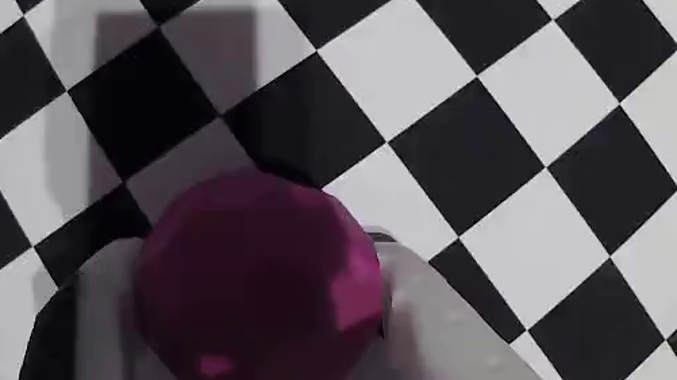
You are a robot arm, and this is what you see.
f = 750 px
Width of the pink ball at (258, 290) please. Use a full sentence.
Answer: From the image, the width of the pink ball at (258, 290) is estimated at 3.7cm.
